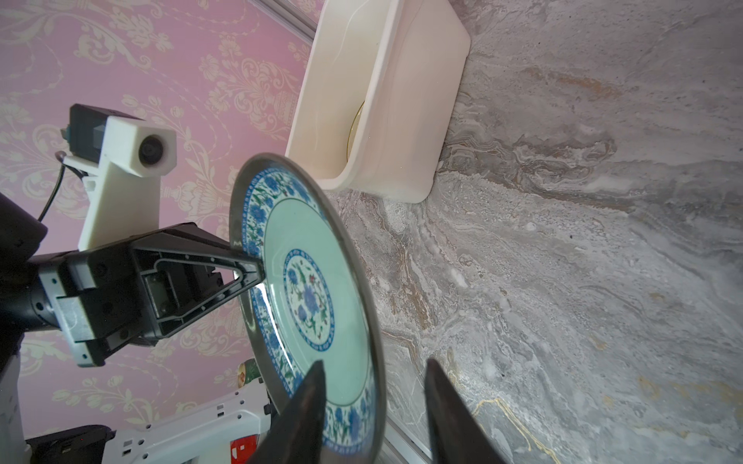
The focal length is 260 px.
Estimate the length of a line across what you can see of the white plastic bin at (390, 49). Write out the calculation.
Real span ≈ 26.6 cm
Edges: (305, 73), (451, 112)
Span in the image = √((451 − 305)² + (112 − 73)²) = 151 px
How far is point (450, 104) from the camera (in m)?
0.425
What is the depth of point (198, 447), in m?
0.370
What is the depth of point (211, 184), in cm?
62.3
